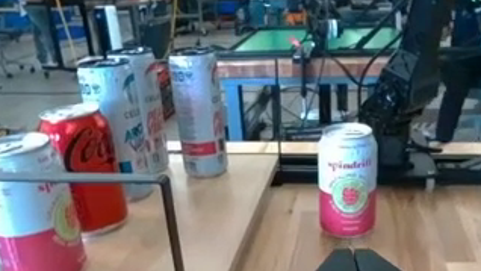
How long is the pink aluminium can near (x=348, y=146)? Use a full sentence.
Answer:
A ruler laid along the pink aluminium can near (x=348, y=146) would read about 5 in.
